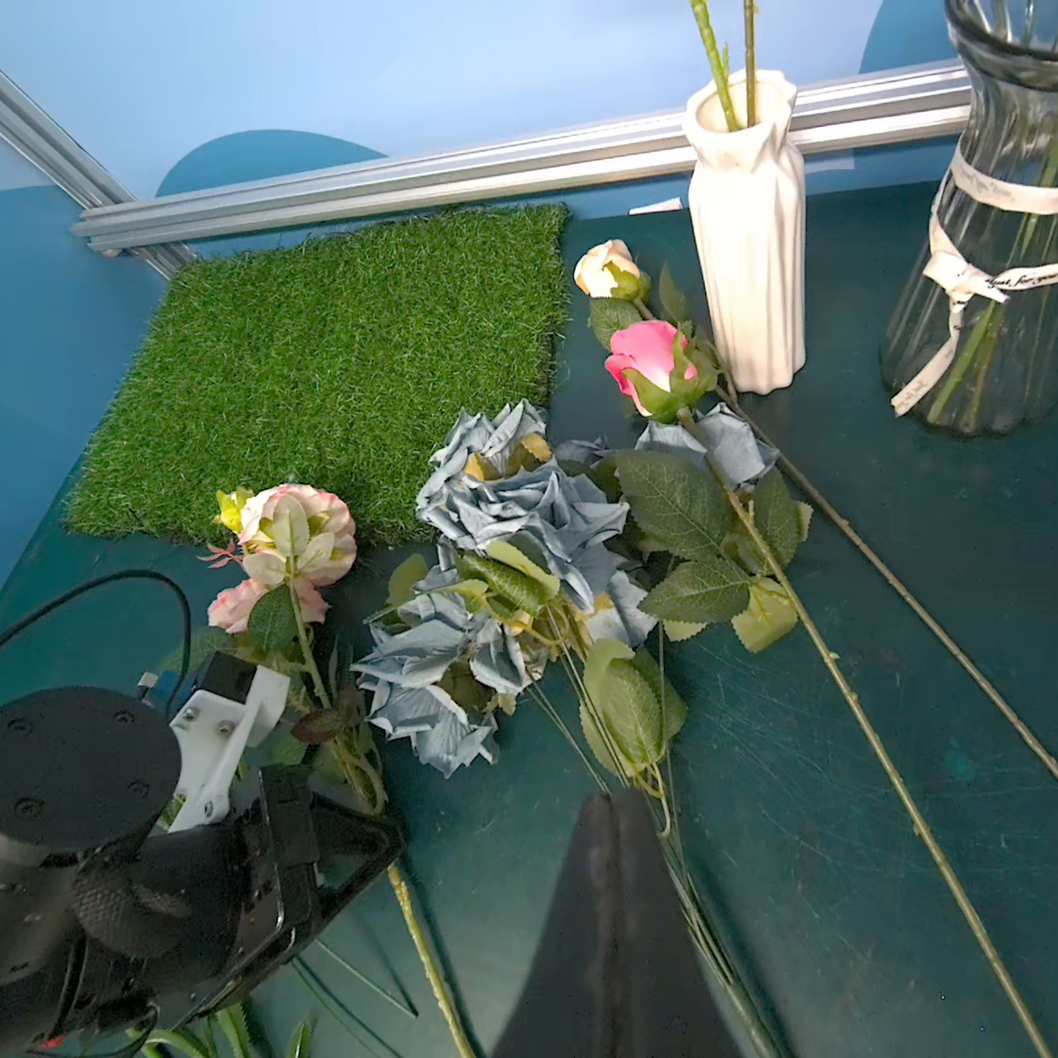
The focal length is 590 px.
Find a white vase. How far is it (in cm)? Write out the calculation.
Pixel: (749, 170)
Opposite edges: (695, 236), (803, 229)
Size in the image = √((803 − 695)² + (236 − 229)²) = 108 px
Actual size ≈ 5.6 cm
Depth = focal length × actual size ÷ size in the image = 590 × 5.6 ÷ 108 = 30.6 cm
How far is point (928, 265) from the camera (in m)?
0.277
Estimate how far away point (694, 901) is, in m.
0.296
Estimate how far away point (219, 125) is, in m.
0.556
